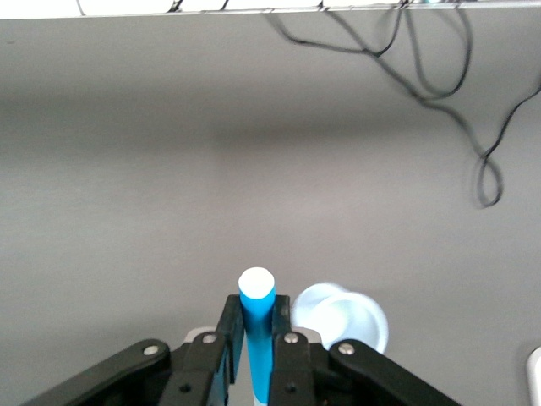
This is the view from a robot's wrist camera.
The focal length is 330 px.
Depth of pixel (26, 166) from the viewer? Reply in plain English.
Roughly 417 millimeters from the viewpoint.
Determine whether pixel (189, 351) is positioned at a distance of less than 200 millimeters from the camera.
Yes
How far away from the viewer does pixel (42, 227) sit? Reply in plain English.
Roughly 414 millimeters.
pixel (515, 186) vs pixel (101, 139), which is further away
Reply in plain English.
Pixel (515, 186) is further.
